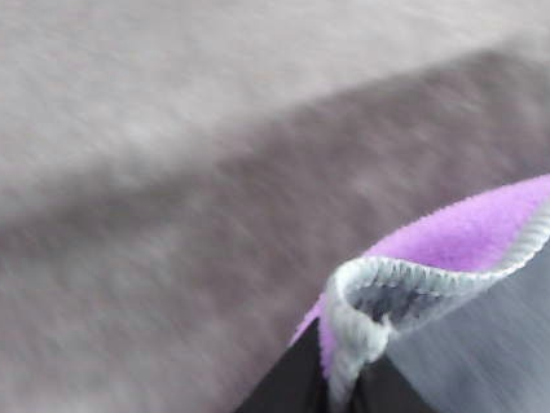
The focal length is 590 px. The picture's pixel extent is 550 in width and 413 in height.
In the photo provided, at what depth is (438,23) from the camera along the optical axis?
0.24m

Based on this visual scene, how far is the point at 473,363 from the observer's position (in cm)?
21.8

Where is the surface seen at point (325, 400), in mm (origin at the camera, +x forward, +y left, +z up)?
(99, -9, -33)

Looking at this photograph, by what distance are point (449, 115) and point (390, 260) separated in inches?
4.96

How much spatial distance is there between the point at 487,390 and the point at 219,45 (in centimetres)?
15.8

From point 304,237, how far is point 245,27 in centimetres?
7.2

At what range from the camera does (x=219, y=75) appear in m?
0.19

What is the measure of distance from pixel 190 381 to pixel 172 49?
9.9cm

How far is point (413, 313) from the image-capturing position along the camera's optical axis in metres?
0.14

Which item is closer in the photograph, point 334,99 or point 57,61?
point 57,61

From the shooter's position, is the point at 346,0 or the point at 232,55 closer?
the point at 232,55

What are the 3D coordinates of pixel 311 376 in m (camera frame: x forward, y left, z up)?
(0.097, -0.006, -0.028)

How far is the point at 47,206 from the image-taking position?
6.38 inches

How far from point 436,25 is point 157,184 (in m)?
0.14

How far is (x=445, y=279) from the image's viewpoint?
0.14 meters

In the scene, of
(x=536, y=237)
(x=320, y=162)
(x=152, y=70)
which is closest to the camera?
(x=536, y=237)

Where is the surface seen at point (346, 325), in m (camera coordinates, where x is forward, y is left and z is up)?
(0.106, -0.013, -0.022)

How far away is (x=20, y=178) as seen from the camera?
6.31 inches

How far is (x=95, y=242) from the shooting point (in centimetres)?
16.6

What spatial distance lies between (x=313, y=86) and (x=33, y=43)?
0.287 ft

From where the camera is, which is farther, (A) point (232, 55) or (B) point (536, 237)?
(A) point (232, 55)

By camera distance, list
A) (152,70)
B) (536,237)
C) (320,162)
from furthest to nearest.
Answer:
(320,162) → (152,70) → (536,237)

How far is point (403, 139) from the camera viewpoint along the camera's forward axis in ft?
0.72
